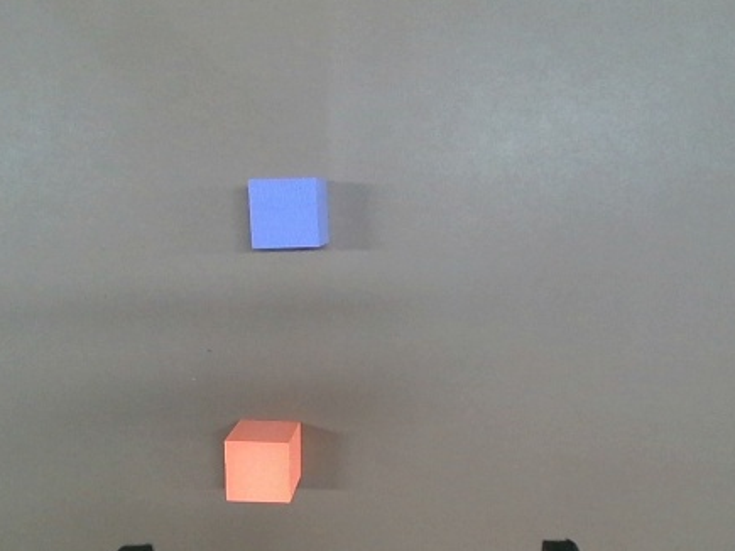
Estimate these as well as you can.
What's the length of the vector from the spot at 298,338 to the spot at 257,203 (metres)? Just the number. 0.148
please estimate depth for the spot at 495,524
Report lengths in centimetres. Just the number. 65.8
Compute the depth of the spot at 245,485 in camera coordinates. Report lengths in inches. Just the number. 24.2
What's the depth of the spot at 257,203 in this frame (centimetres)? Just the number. 57.7
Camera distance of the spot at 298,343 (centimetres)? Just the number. 65.3
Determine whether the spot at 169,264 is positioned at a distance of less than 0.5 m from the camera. Nope
